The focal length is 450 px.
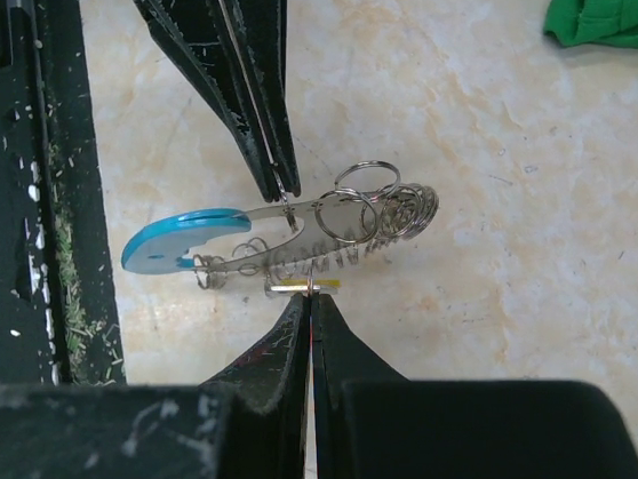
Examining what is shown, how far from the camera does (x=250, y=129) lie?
132 mm

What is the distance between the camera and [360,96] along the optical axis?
338 millimetres

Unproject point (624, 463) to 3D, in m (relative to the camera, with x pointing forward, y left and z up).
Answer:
(0.031, -0.021, -0.016)

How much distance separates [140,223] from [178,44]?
0.220 meters

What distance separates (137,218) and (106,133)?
6.9cm

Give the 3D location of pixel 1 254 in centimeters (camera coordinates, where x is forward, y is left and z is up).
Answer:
(30.2, 21.4, -1.0)

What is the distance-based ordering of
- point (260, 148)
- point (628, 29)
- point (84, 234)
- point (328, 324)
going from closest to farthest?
point (328, 324) < point (260, 148) < point (84, 234) < point (628, 29)

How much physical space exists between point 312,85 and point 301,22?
0.054 m

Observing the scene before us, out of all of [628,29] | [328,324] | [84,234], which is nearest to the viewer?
[328,324]

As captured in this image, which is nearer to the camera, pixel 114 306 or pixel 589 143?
pixel 114 306

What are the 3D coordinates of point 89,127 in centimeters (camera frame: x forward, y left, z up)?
(32.9, 16.8, 8.2)

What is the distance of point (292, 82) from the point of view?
337 mm

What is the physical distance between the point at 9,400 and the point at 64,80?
373mm

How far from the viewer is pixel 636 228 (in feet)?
1.079

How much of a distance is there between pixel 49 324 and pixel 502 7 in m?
0.413

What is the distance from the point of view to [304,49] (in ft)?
1.125

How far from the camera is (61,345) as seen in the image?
0.985 ft

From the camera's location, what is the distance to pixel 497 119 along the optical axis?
340mm

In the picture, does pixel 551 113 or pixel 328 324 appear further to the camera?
pixel 551 113

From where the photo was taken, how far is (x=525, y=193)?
0.330 m

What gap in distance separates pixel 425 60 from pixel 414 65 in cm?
1.1

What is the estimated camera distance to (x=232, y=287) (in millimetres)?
306
